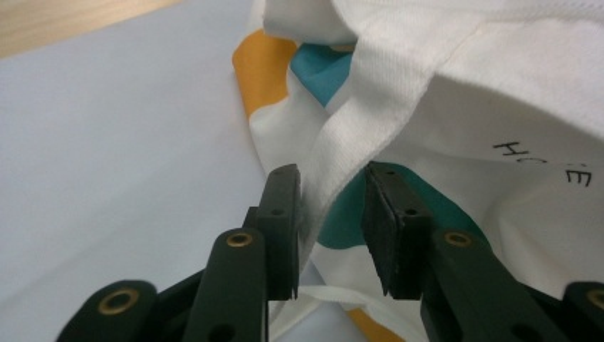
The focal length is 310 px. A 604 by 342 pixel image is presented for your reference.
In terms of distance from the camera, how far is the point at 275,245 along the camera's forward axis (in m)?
0.07

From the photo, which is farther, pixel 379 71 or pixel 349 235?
pixel 349 235

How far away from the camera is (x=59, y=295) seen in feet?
0.55

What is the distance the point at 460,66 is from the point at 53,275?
0.22 m

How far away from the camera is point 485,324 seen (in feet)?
0.16

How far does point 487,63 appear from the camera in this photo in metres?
0.07

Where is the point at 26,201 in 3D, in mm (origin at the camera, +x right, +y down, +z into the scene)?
(-166, 18, 185)

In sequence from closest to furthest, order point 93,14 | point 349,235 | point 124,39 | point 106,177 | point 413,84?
point 413,84 < point 349,235 < point 106,177 < point 124,39 < point 93,14

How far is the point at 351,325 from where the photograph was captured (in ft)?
0.63

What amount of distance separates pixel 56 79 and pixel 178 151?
0.355 feet

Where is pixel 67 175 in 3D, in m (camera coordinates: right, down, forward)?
(-0.150, 0.003, 0.196)

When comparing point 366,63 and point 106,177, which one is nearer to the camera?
point 366,63

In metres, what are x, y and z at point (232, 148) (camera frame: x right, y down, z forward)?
(-0.051, -0.016, 0.227)

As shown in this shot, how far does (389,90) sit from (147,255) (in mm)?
171

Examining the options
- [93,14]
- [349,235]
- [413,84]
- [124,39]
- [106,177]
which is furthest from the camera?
[93,14]

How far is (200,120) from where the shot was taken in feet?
0.76

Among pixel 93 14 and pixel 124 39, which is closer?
pixel 124 39

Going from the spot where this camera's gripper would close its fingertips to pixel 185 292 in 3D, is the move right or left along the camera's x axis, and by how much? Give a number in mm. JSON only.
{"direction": "left", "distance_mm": 35}

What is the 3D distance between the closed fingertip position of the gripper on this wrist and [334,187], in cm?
2.4

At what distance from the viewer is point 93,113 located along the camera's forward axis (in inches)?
8.59

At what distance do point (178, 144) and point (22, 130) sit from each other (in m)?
0.10

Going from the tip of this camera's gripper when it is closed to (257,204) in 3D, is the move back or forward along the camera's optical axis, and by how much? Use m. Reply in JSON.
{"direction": "forward", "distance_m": 0.099}

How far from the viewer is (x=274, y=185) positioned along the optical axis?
9.1 centimetres

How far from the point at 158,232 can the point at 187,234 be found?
0.02m

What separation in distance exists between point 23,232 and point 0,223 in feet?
0.05

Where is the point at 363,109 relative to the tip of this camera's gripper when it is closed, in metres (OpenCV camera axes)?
(0.008, -0.025, -0.026)

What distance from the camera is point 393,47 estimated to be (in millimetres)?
80
